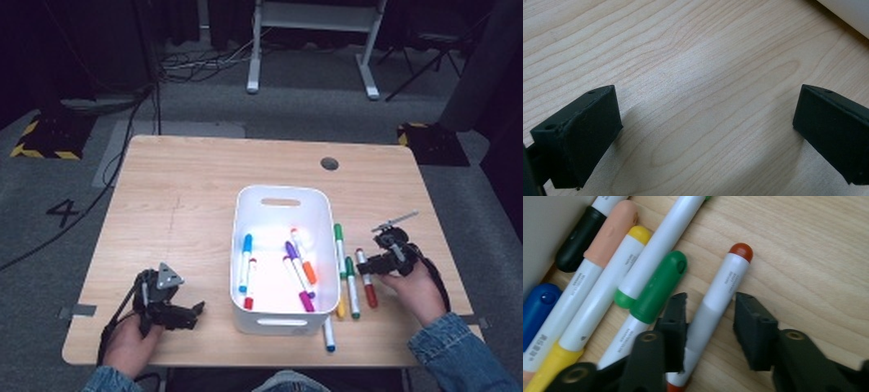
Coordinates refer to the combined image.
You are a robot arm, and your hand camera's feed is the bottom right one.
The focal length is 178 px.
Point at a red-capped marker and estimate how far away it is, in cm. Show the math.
Pixel: (719, 294)
Edges: (697, 312), (717, 323)
Size in pixels = √((717 − 697)² + (323 − 312)²) = 23 px
Real size ≈ 1.3 cm
Depth = focal length × real size / size in pixels = 178 × 1.3 / 23 = 10.1 cm
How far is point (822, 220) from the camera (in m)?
0.110
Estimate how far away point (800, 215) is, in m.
0.112
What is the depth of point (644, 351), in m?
0.059
